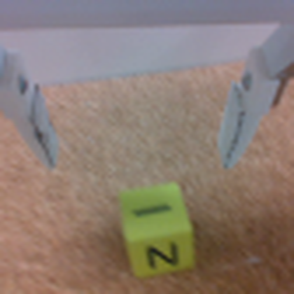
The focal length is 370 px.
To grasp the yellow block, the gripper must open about 3 centimetres.
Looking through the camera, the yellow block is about 19 centimetres away.
